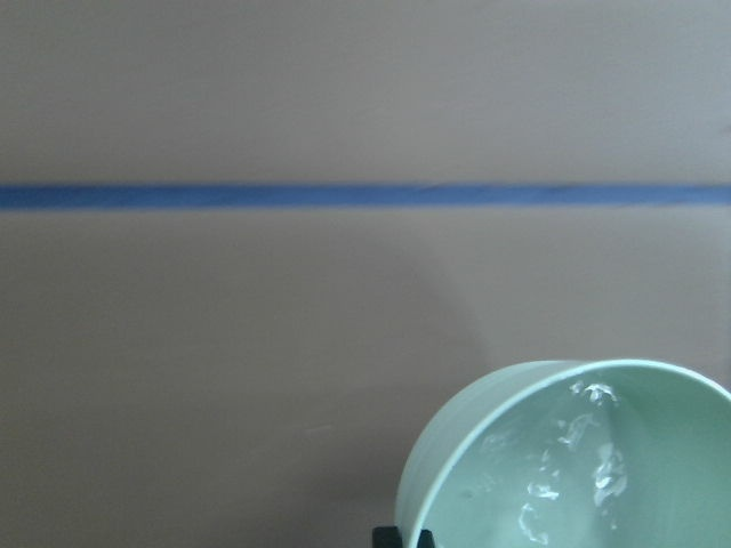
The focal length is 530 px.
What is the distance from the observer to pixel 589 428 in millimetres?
201

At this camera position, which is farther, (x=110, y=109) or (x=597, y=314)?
(x=597, y=314)

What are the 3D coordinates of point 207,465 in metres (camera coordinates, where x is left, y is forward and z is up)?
(0.065, 0.219, -0.078)

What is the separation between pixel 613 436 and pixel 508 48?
0.547 feet

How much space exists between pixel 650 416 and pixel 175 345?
0.183m

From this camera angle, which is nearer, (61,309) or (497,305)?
(61,309)

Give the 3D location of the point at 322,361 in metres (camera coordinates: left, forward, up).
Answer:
(0.018, 0.225, -0.036)

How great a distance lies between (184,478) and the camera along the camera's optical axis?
8.57 inches

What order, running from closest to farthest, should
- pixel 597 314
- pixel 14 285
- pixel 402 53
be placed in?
1. pixel 14 285
2. pixel 402 53
3. pixel 597 314

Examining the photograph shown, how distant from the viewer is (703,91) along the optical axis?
0.250 meters

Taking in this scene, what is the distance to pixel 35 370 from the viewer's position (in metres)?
0.206

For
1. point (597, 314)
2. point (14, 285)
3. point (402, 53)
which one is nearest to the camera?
point (14, 285)

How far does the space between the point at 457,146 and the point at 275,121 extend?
7.8cm

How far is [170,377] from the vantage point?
21.5 cm

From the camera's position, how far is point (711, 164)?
0.831ft

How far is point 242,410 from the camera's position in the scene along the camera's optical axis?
22.0 centimetres

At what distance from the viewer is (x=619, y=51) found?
242mm

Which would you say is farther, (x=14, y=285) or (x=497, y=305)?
(x=497, y=305)

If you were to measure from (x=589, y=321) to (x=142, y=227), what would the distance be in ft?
0.656

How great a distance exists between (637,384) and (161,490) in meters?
0.189

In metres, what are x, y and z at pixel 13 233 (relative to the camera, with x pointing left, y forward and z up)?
(0.135, 0.202, 0.017)

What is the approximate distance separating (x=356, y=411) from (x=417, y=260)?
70 millimetres

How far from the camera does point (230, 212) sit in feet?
0.708
